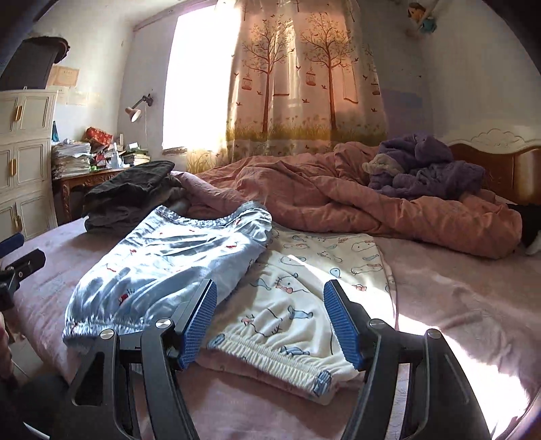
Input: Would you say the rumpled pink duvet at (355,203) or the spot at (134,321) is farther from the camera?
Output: The farther one is the rumpled pink duvet at (355,203).
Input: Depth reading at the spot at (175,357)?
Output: Estimated at 0.060 m.
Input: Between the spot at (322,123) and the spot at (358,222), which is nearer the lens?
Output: The spot at (358,222) sits closer.
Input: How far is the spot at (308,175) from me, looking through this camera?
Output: Maybe 0.693 m.
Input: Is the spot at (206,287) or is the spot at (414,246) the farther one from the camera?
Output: The spot at (414,246), it's more distant.
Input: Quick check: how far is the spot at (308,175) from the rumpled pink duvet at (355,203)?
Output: About 0.228 m.
